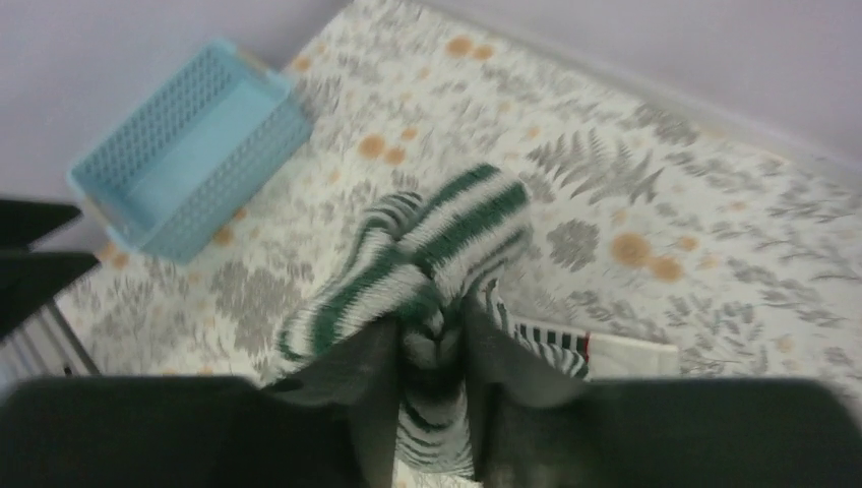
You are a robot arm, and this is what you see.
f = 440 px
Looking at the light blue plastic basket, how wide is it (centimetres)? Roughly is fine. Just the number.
30
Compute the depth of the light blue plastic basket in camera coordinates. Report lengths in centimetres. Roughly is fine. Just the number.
68
